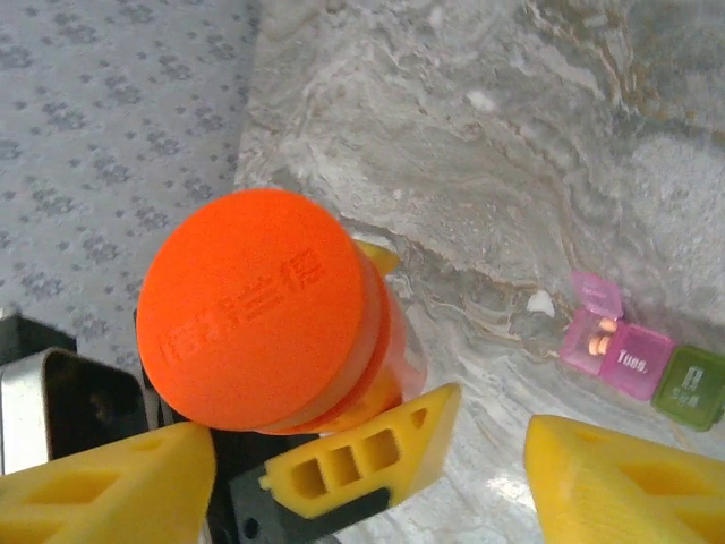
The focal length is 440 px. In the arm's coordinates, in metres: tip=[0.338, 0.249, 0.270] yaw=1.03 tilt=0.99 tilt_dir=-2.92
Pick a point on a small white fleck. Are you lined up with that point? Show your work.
Small white fleck: pixel (479, 101)
Spot straight below the gripper: (664, 388)
Error right in the image ≈ -0.107 m
Error up in the image ≈ 0.235 m
Image right, in the arm's axes = (cos(yaw), sin(yaw)) = (cos(1.03), sin(1.03)) = (0.515, 0.857)
Image up, in the arm's axes = (-sin(yaw), cos(yaw)) = (-0.857, 0.515)
Move = error right × image right + error up × image up = -0.107 × (0.515, 0.857) + 0.235 × (-0.857, 0.515) = (-0.257, 0.029) m
Target = tip + move = (0.338, 0.249) + (-0.257, 0.029) = (0.081, 0.278) m
Length of the move = √((-0.257)² + 0.029²) = 0.259 m
Lined up (within 0.02 m)? 0.259 ≥ 0.02, so no
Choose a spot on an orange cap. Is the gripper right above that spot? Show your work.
Orange cap: pixel (257, 325)
Spot straight below the gripper: (664, 388)
Error right in the image ≈ -0.001 m
Error up in the image ≈ 0.024 m
Image right, in the arm's axes = (cos(yaw), sin(yaw)) = (cos(1.03), sin(1.03)) = (0.515, 0.857)
Image up, in the arm's axes = (-sin(yaw), cos(yaw)) = (-0.857, 0.515)
Move = error right × image right + error up × image up = -0.001 × (0.515, 0.857) + 0.024 × (-0.857, 0.515) = (-0.021, 0.012) m
Target = tip + move = (0.338, 0.249) + (-0.021, 0.012) = (0.317, 0.261) m
Length of the move = √((-0.021)² + 0.012²) = 0.024 m
Lined up (within 0.02 m)? 0.024 ≥ 0.02, so no
